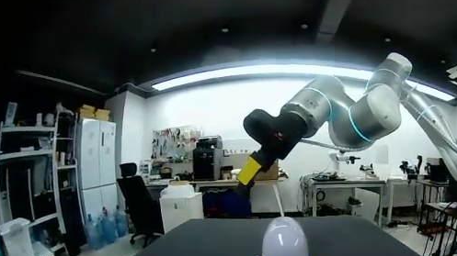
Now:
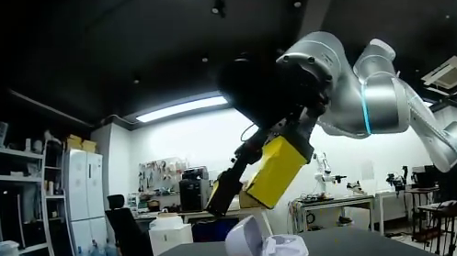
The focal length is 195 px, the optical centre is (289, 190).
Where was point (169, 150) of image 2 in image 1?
[184, 118]
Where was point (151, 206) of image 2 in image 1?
[163, 173]
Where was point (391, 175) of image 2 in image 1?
[405, 163]
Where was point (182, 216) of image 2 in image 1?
[194, 184]
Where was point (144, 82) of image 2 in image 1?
[161, 51]
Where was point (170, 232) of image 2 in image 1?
[181, 201]
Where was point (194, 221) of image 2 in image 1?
[205, 190]
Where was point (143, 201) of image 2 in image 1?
[156, 168]
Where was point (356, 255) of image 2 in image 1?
[358, 251]
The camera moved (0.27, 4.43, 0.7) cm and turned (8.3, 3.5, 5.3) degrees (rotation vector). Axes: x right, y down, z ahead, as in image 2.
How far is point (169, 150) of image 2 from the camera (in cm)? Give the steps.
In image 1: (184, 118)
Lens distortion: too large to triangulate
Depth: about 303.5 cm
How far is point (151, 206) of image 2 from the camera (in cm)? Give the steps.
In image 1: (163, 173)
Lens distortion: too large to triangulate
Depth: about 282.5 cm
